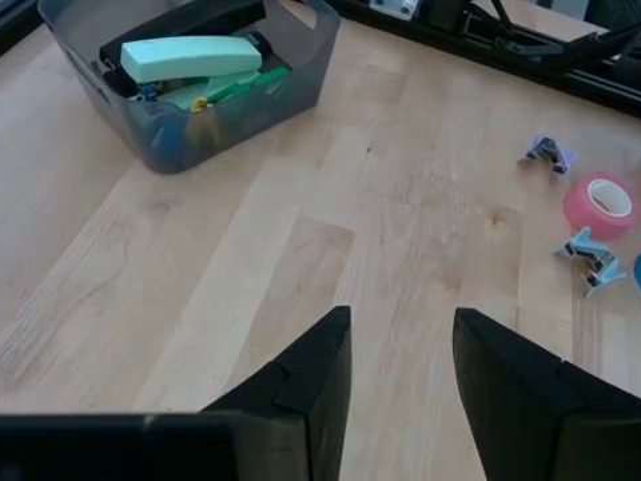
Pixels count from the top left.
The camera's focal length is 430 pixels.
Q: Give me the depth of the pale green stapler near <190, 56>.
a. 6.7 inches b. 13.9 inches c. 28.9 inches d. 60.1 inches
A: b
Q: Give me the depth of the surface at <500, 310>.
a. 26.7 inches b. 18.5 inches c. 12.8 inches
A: c
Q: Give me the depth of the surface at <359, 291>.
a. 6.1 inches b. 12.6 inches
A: b
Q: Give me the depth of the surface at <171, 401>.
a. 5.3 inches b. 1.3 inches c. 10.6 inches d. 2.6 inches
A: c
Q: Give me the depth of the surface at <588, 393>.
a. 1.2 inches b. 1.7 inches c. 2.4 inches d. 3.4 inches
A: c
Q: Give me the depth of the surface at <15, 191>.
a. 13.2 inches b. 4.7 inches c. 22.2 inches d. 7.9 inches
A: a
